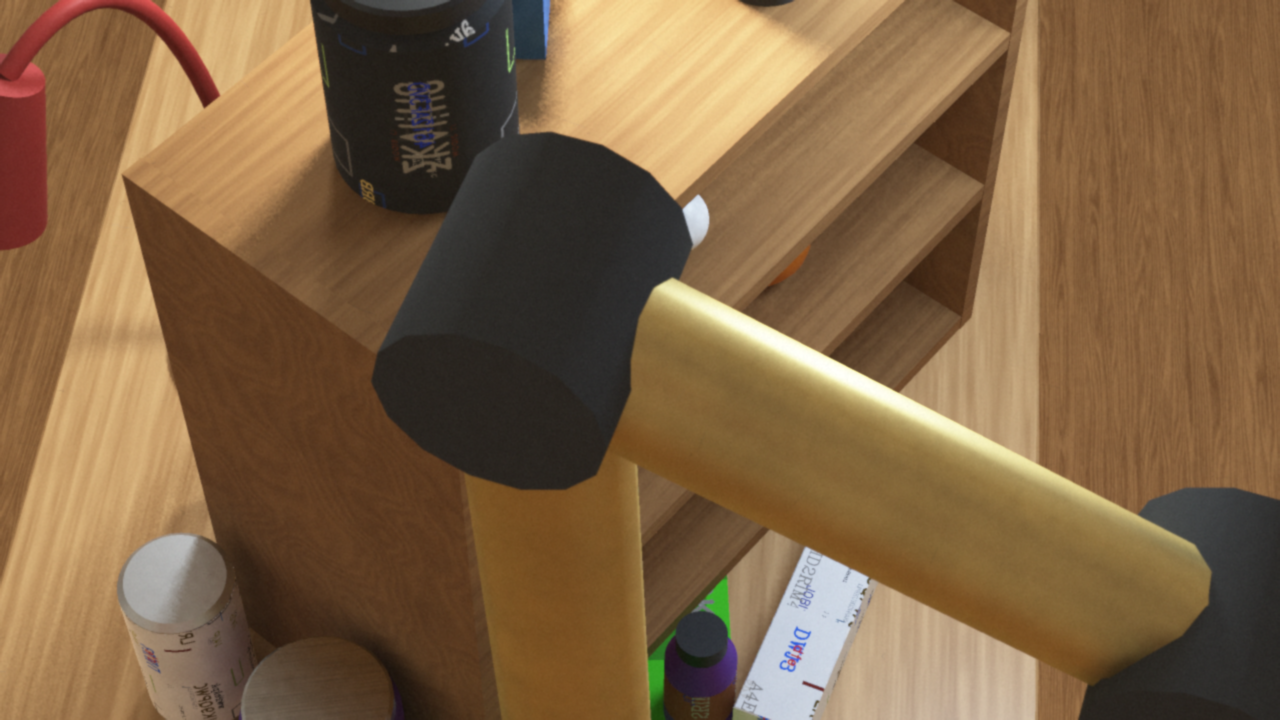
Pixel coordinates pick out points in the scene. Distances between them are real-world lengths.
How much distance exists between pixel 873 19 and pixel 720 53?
3.25 inches

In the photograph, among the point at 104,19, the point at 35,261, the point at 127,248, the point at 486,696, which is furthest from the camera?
the point at 104,19

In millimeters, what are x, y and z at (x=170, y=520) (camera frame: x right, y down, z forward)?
(-295, 101, 1579)

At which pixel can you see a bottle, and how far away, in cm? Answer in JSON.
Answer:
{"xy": [700, 670], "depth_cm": 143.0}

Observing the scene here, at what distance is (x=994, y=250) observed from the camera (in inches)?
67.16

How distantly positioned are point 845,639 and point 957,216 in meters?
0.269

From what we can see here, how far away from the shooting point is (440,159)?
3.763ft

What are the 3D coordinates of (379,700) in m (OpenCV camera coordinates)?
(-0.141, 0.184, 1.357)

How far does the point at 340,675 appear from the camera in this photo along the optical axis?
1.366m

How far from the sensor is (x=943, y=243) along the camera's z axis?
5.299ft

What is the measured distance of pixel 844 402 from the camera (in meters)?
0.925

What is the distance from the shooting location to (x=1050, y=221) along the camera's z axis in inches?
113.16

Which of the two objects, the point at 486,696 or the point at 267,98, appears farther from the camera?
the point at 486,696

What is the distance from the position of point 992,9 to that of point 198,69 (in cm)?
45.2

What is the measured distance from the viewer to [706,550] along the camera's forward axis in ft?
5.084

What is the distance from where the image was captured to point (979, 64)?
142.4 centimetres

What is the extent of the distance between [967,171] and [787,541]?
0.838ft

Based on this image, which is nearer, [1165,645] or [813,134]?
[1165,645]
